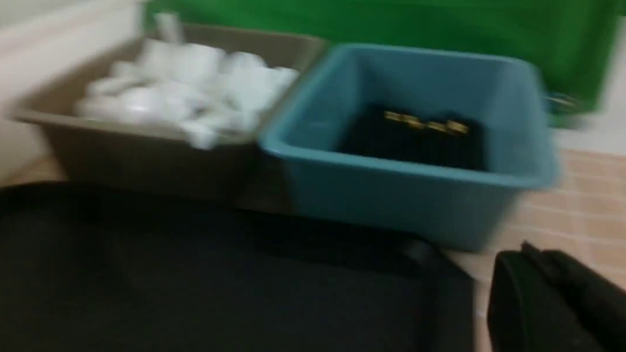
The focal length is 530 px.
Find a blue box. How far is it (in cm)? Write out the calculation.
Pixel: (442, 203)
Opposite edges: (265, 131), (555, 161)
Apparent size = sqrt((555 - 265)^2 + (161 - 131)^2) = 292 px
Real size ≈ 23.4 cm
Depth = focal length * real size / apparent size = 530 * 23.4 / 292 = 42.5 cm
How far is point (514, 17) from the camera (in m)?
0.634
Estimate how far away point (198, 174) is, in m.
0.454
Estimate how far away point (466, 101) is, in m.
0.635
